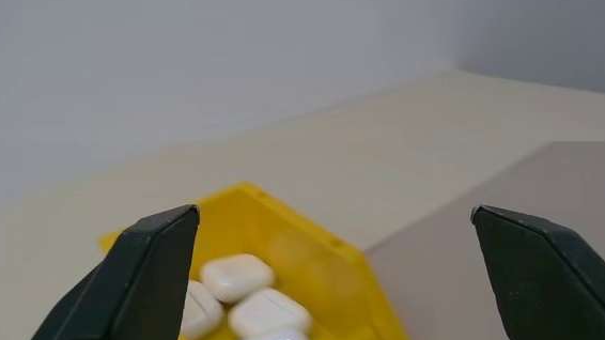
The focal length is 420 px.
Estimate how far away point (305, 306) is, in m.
0.281
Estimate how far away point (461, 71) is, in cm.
82.8
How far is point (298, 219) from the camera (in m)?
0.268
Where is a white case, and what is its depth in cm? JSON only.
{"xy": [266, 310], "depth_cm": 26.4}
